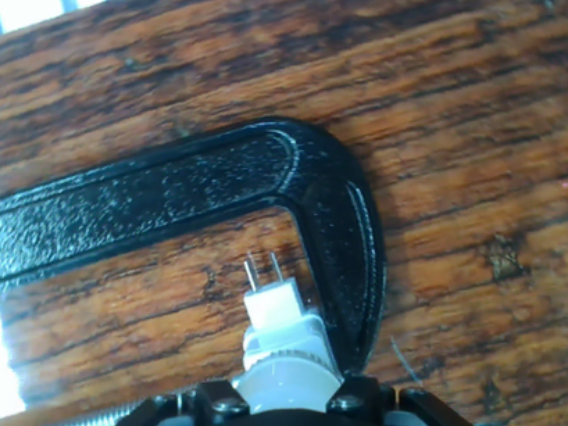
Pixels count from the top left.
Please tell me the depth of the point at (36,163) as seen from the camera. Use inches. 12.9 in.
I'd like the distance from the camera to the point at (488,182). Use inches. Estimated at 12.7 in.
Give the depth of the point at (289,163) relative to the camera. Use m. It's 0.311 m away.
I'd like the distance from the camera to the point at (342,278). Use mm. It's 317 mm away.
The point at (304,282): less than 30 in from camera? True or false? true
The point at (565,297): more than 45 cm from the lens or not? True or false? false
